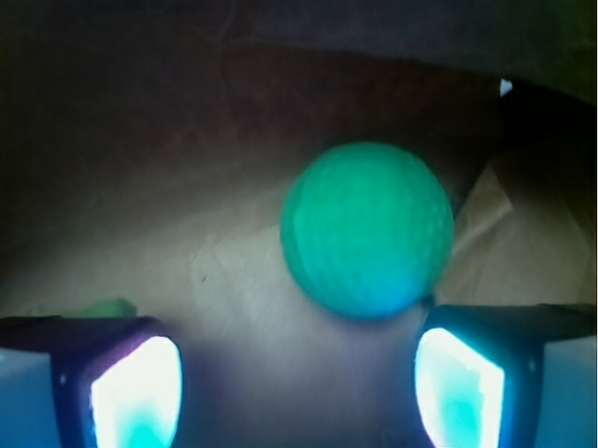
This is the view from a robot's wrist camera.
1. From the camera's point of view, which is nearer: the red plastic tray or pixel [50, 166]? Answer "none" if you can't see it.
none
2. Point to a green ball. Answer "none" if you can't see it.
[367, 228]
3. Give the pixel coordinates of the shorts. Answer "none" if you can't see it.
none
